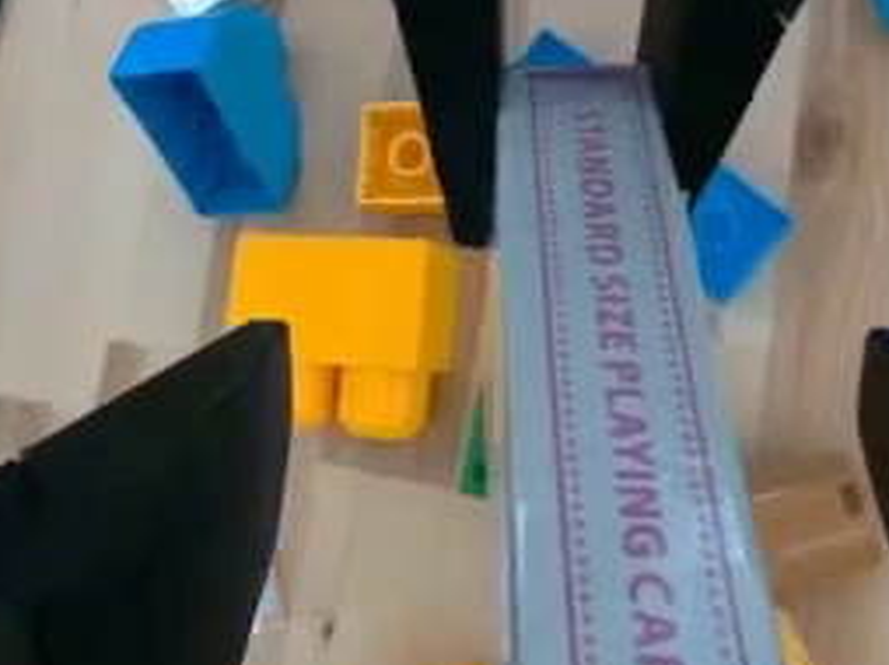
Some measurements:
1. Can you estimate how wide the blue brick at pixel (197, 71) actually is? Tell me briefly.
Somewhere near 1.9 inches.
